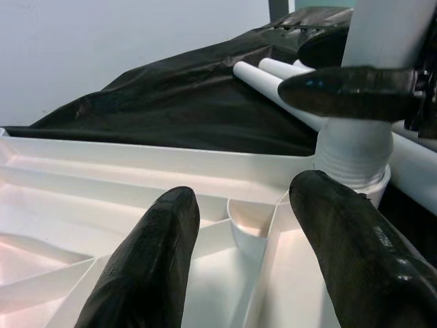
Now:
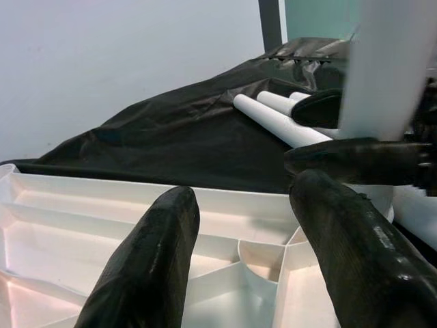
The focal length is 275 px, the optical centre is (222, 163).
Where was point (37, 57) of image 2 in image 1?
[31, 18]
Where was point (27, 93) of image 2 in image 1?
[21, 58]
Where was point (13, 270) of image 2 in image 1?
[3, 229]
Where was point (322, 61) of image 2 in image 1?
[329, 30]
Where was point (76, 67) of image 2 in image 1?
[72, 32]
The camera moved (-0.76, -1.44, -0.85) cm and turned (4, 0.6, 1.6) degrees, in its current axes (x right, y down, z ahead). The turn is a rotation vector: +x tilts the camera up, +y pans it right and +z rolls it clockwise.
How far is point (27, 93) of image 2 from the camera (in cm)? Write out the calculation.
Same point in image 1: (21, 58)
Lens distortion: small
Without the rotation = (21, 58) rotated by (-4, -0.6, -1.6) degrees = (19, 84)
Disparity in y = 84 − 93 = -9 px, too small to triangulate
Depth ≈ 48.9 cm
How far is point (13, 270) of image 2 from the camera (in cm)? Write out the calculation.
Same point in image 1: (3, 229)
Lens distortion: too large to triangulate
Depth ≈ 22.5 cm
